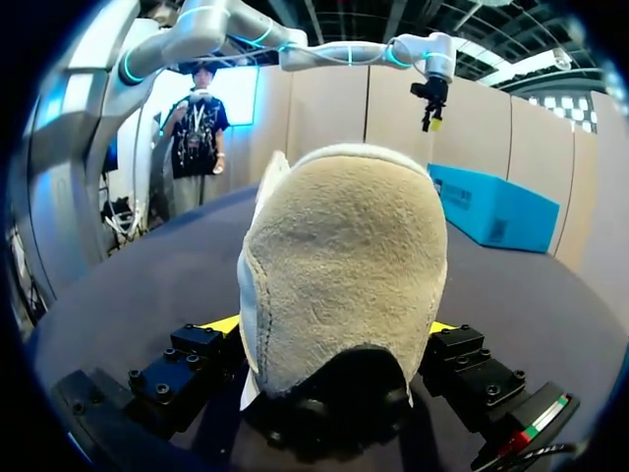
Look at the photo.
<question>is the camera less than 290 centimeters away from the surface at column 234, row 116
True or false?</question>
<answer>true</answer>
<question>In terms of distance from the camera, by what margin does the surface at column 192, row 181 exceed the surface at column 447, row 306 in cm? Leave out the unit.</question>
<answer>100.3</answer>
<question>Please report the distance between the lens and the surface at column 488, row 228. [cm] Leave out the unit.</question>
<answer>31.7</answer>
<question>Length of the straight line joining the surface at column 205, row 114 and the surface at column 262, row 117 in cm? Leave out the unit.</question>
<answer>72.9</answer>
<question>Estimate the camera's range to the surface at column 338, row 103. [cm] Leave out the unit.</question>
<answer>142.8</answer>
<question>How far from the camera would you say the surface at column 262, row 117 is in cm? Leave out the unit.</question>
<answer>166.9</answer>
